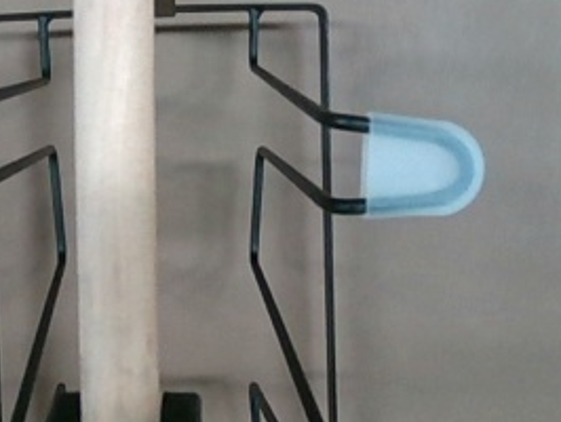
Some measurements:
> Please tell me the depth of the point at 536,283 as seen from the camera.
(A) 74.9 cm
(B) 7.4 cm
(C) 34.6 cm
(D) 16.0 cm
C
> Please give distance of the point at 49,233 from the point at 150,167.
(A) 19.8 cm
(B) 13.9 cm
A
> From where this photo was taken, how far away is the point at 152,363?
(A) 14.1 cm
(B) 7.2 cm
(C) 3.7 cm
A
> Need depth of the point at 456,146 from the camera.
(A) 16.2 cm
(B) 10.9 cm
A
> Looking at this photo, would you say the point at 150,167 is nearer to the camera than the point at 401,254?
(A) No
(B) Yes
B
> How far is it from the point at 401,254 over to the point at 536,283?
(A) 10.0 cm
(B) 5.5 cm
B
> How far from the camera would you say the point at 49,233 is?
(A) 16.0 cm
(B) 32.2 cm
B
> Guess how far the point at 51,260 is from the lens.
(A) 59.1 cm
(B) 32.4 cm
B
